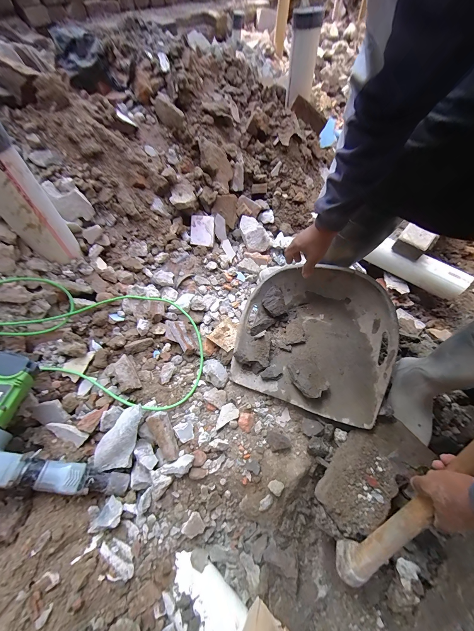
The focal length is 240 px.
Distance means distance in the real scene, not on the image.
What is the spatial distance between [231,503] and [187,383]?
30.5cm

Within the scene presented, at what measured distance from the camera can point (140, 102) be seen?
2.995ft

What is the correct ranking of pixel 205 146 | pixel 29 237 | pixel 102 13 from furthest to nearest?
pixel 102 13 > pixel 205 146 > pixel 29 237

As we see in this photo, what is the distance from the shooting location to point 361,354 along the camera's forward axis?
66.5cm

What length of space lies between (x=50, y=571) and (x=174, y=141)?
1.261m

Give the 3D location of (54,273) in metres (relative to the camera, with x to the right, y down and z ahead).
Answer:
(-0.515, -0.118, 0.692)

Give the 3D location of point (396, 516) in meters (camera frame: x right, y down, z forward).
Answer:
(0.264, 0.333, 0.405)

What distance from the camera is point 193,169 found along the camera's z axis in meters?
0.965

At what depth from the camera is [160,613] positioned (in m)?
0.482

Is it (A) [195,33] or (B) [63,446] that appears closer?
(B) [63,446]

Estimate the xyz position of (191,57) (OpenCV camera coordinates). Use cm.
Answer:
(-17.6, -100.1, 95.0)

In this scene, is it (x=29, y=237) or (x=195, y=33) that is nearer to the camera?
(x=29, y=237)

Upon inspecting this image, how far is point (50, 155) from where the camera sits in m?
0.729

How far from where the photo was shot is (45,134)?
28.01 inches

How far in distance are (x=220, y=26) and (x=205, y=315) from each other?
81.66 inches

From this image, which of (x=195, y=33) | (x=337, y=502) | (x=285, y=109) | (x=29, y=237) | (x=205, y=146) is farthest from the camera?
(x=195, y=33)

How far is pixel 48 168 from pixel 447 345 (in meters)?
1.151

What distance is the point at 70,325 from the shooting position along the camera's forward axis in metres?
0.705

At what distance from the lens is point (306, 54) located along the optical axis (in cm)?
105.6

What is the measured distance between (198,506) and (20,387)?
1.549 feet

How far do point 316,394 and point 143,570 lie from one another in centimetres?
51.4

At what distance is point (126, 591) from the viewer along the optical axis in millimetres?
479

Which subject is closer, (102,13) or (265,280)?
(265,280)
